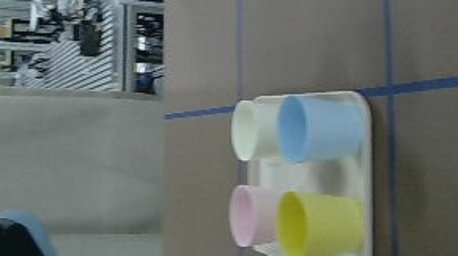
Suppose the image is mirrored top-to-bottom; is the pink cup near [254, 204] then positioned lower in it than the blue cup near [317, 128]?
no
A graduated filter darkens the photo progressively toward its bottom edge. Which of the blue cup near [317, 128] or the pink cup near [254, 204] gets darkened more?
the pink cup
